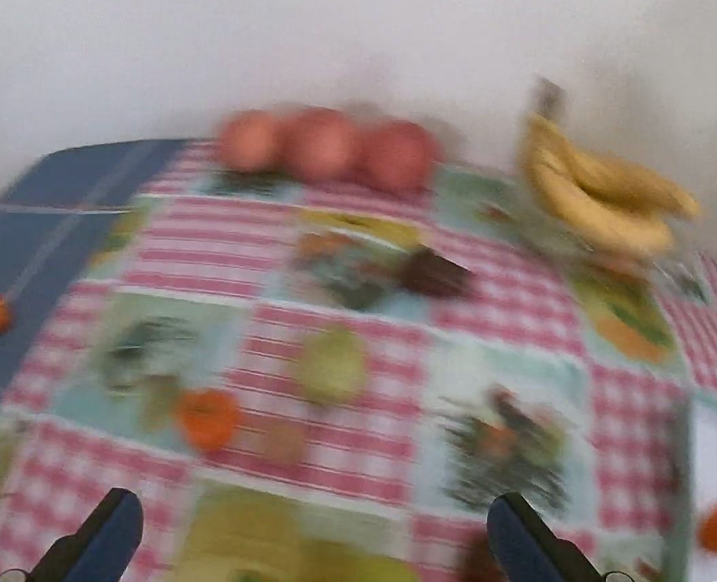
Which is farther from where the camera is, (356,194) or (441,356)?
(356,194)

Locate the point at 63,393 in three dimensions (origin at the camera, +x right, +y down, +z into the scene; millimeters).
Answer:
(-202, 62, 227)

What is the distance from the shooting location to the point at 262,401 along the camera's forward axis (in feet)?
0.784

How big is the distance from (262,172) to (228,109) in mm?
122

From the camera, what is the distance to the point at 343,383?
0.728 feet

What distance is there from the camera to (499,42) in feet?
1.195

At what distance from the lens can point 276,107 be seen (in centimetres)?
45.5

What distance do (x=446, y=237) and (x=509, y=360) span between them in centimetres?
13.2

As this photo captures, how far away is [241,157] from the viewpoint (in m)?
0.396

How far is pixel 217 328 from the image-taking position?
274mm

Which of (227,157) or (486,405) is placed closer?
(486,405)

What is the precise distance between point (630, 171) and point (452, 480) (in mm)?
319

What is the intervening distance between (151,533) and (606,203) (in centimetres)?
43.3

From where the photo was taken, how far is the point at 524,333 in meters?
0.287

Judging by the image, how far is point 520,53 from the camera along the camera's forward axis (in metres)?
0.365

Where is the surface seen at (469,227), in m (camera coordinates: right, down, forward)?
(0.103, -0.062, 0.379)

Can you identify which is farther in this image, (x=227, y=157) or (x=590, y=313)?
(x=227, y=157)

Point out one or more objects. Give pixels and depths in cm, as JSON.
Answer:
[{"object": "checked cloth", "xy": [339, 220], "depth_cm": 36.4}, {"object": "checkered tablecloth", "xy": [373, 220], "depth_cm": 36.8}, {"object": "bananas", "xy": [603, 192], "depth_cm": 33.0}]
